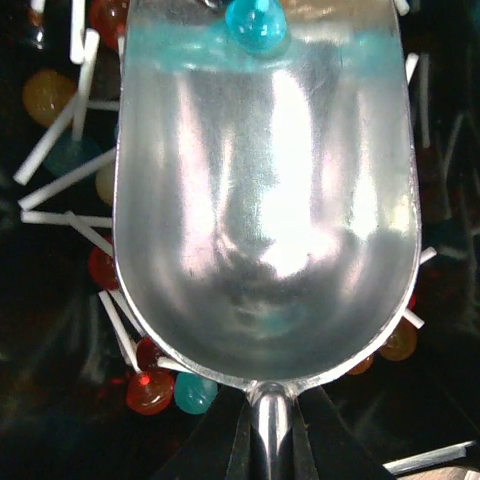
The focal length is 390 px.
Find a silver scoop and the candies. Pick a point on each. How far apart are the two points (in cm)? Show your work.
Silver scoop: at (265, 200), depth ≈ 8.9 cm
Candies: at (150, 392), depth ≈ 12.4 cm
Offset across the image ≈ 6.8 cm
Depth offset = 12.4 − 8.9 = 3.5 cm
Straight-line distance = √(offset across the image² + depth offset²) = √(6.8² + 3.5²) = 7.6 cm
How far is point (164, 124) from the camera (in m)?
0.083
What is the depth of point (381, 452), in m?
0.117
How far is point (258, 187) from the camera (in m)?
0.089
